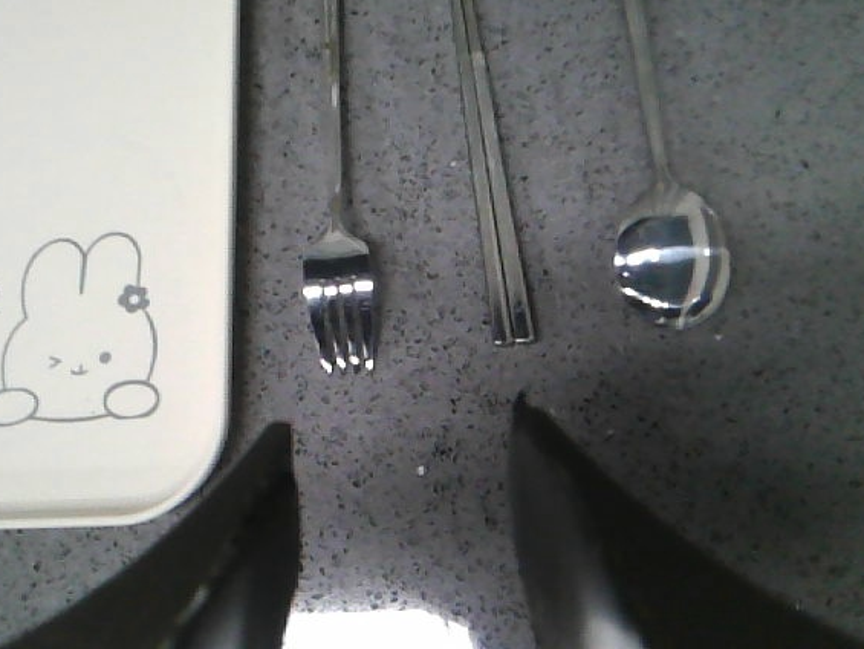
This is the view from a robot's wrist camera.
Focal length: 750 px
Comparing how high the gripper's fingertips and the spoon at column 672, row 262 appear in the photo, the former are lower.
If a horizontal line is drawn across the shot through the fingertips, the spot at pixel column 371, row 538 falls below it.
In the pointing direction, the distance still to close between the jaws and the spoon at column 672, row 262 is 5.5 in.
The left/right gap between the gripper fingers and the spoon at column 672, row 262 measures 3.6 in to the right.
